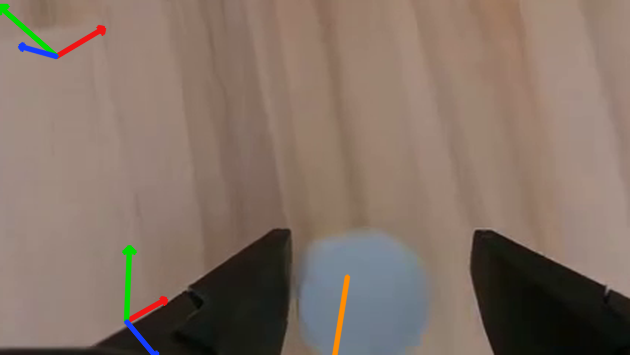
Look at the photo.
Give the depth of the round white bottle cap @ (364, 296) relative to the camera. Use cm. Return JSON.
{"estimate_cm": 9.5}
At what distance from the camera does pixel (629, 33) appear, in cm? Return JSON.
{"estimate_cm": 15.9}
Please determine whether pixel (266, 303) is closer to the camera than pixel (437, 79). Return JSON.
{"estimate": true}
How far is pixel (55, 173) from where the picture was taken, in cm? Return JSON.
{"estimate_cm": 15.6}
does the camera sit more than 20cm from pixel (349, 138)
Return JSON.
{"estimate": false}
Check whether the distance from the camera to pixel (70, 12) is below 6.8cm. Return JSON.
{"estimate": false}
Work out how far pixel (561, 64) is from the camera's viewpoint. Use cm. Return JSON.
{"estimate_cm": 15.8}
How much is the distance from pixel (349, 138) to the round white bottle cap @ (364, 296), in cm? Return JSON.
{"estimate_cm": 7.2}
